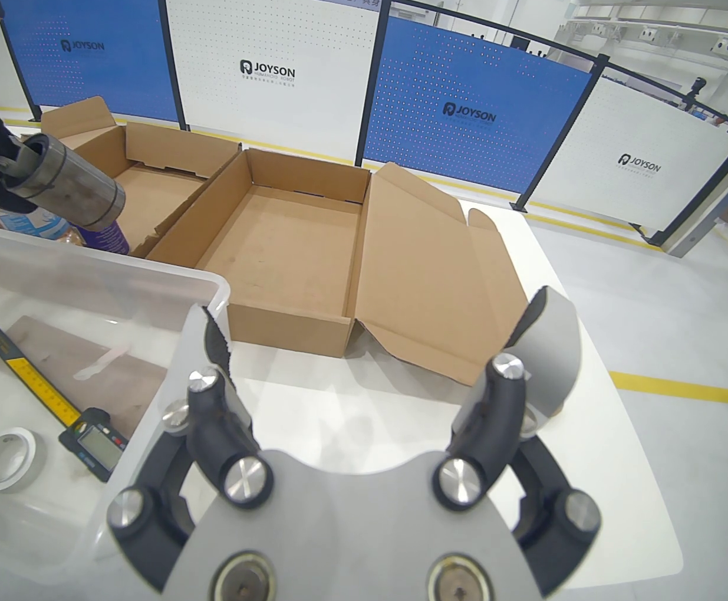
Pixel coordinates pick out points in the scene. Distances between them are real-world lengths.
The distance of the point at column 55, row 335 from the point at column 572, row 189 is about 3.06 m.
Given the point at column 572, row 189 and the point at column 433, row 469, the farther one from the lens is the point at column 572, row 189.
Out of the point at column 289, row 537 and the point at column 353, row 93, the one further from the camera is the point at column 353, row 93.
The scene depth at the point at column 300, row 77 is 1.92 m.
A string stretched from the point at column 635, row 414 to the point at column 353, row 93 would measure 2.51 m.
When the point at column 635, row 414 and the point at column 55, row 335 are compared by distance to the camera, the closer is the point at column 55, row 335.
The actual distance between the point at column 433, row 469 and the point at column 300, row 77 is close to 2.52 m.
